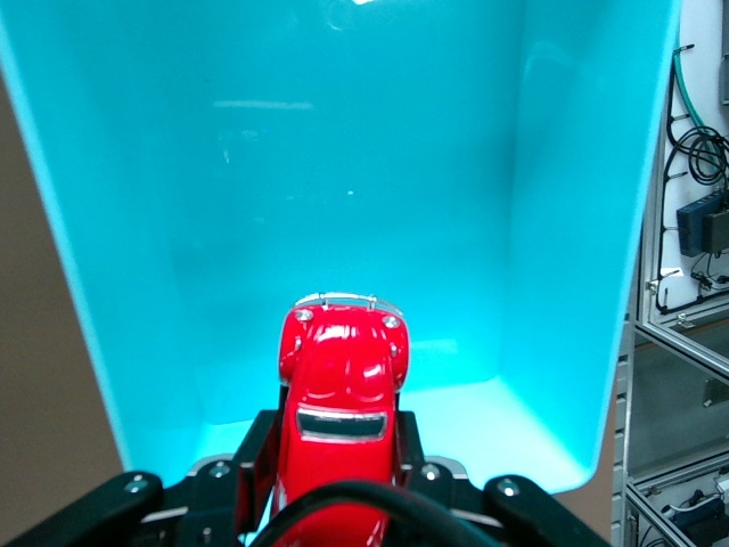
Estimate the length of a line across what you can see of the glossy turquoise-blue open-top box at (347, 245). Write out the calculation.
Real size ≈ 23.7 cm
Opposite edges: (57, 245), (635, 245)
Size in pixels = 635 − 57 = 578 px
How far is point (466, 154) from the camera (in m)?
0.247
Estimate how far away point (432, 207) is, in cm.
25.3
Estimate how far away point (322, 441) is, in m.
0.125
